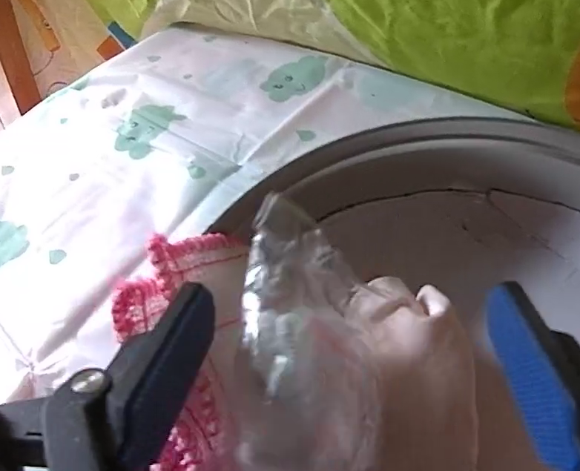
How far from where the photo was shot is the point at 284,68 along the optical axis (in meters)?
0.361

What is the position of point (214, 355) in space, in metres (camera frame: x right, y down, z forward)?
(-0.023, 0.036, 0.130)

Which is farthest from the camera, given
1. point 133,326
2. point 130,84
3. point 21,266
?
point 130,84

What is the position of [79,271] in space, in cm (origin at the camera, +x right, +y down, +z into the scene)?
(-11.7, 2.3, 23.3)

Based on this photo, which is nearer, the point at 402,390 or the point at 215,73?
the point at 402,390

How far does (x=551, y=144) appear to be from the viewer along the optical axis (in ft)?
0.657

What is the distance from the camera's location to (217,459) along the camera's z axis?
114 millimetres

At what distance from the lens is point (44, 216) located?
0.262 meters

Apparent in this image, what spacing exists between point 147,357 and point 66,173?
246 millimetres

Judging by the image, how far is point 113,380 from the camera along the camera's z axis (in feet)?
0.260

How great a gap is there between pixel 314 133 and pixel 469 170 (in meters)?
0.116

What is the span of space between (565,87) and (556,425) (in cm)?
25.5

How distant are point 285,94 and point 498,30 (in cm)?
16.6

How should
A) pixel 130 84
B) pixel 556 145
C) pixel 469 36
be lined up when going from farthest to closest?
pixel 130 84 > pixel 469 36 > pixel 556 145

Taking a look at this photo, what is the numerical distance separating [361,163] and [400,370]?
10.5 cm

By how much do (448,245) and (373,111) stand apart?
5.29 inches

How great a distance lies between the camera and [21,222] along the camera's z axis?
258 millimetres

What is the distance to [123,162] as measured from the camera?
0.954ft

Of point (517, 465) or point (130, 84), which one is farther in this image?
point (130, 84)

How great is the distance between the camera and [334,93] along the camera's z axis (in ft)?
1.095

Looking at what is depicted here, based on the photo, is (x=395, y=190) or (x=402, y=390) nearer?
(x=402, y=390)

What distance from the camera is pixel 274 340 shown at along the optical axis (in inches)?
4.94

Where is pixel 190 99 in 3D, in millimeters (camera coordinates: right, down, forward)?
(-79, -103, 336)
